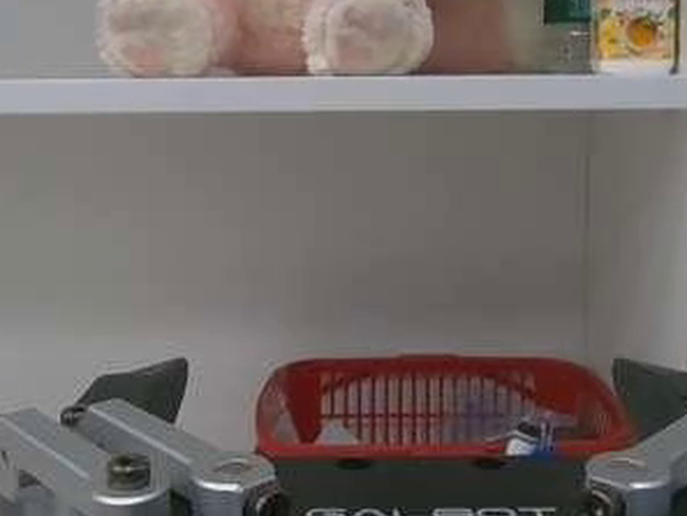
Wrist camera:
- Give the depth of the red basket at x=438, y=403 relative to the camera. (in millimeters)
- Depth: 749 mm.
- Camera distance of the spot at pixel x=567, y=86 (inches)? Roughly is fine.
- 19 in from the camera.
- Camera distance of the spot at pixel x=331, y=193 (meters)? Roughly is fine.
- Estimated at 0.73 m.
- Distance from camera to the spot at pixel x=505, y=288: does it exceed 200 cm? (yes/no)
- no
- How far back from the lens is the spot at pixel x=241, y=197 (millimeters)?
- The depth is 733 mm.
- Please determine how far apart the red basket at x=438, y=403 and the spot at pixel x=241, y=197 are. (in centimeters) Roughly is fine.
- That's roughly 23 cm.
